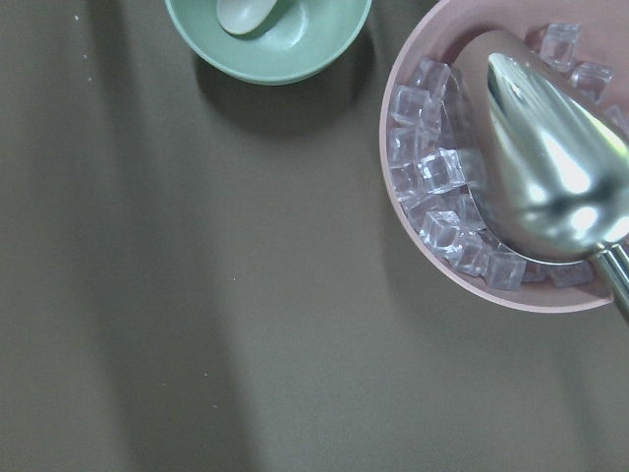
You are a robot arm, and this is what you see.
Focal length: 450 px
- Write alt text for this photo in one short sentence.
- A metal scoop rests on clear cubes in a pink bowl, near a green bowl holding a white spoon.
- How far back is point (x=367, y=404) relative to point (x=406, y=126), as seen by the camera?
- Around 5.4cm
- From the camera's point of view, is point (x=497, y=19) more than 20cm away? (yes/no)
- Yes
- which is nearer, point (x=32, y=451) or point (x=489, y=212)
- Point (x=489, y=212)
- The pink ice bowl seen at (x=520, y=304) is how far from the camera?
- Around 26.0cm
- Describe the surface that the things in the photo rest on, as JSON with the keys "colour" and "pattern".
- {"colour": "grey", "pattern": "plain"}
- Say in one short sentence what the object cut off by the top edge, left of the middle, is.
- It is a pale green bowl with a white spoon in it.
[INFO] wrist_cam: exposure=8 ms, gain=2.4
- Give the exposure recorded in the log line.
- 8 ms
